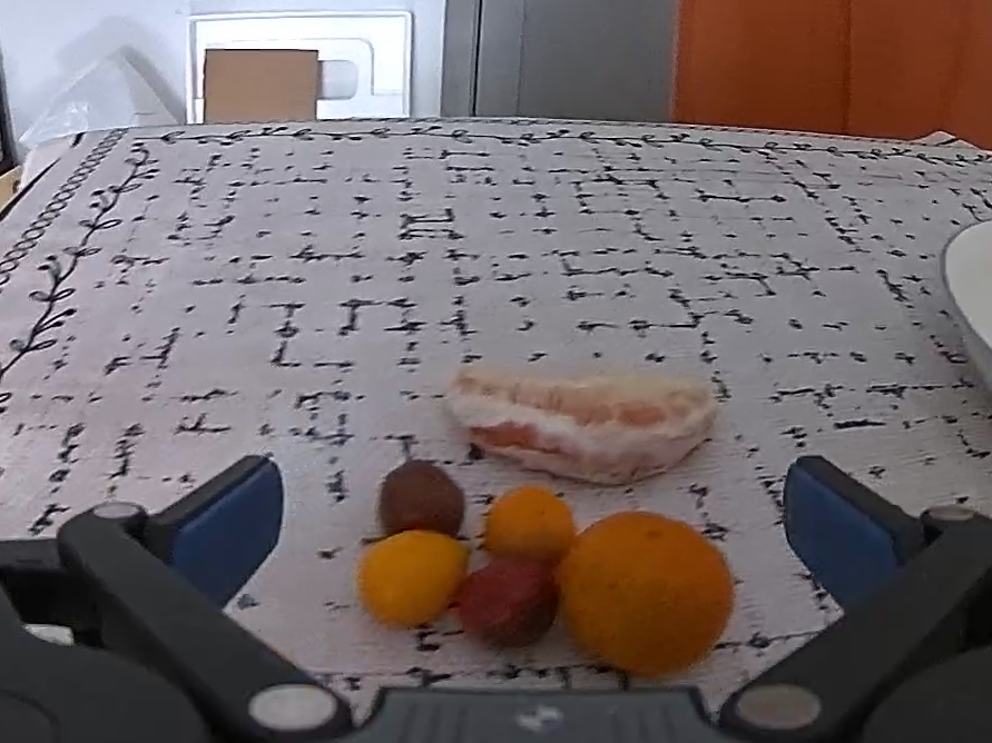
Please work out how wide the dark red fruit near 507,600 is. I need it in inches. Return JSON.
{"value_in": 0.9}
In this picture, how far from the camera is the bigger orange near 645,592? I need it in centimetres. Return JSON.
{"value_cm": 17.4}
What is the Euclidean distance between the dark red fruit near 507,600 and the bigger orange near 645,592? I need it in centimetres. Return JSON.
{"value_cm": 3.2}
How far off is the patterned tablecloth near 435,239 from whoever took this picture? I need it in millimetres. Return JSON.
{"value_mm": 366}
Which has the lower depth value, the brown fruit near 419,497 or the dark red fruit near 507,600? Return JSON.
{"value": "dark red fruit"}
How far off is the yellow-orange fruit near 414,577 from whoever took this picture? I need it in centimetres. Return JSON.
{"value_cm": 18.6}
